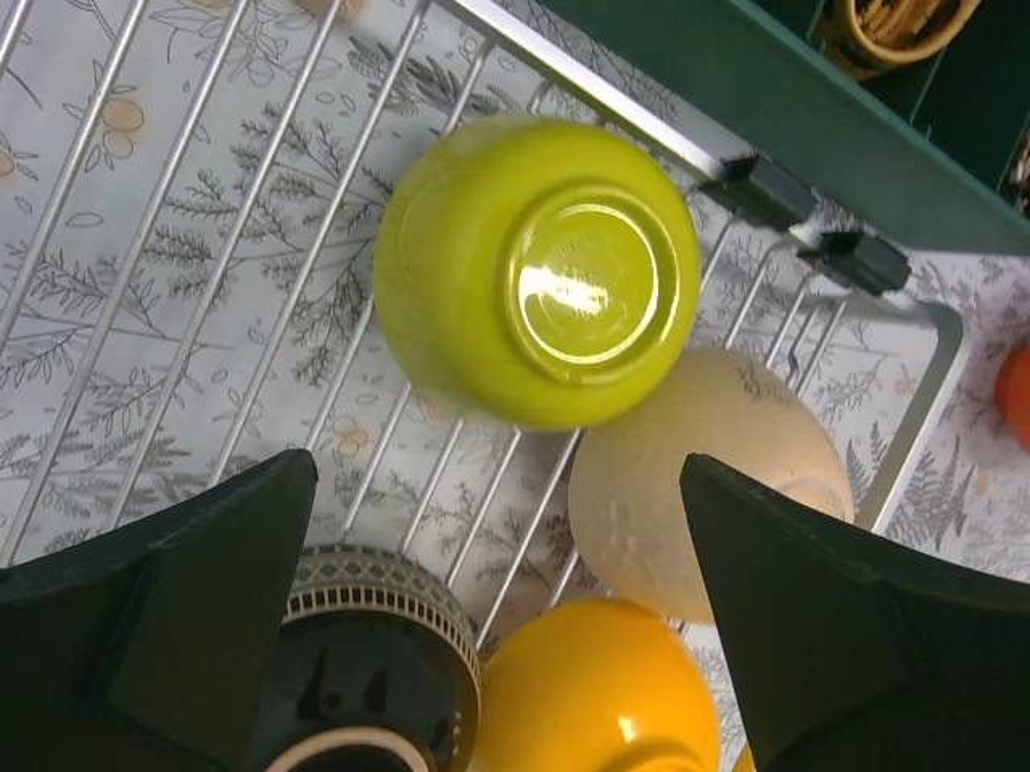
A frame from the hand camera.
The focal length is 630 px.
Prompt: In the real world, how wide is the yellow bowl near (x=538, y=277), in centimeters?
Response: about 10.2 centimeters

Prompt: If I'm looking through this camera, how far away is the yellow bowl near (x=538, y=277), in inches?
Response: about 7.0 inches

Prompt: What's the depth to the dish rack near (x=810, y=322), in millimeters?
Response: about 311 millimeters

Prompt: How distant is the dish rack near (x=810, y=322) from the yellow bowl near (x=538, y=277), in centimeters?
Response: about 19.6 centimeters

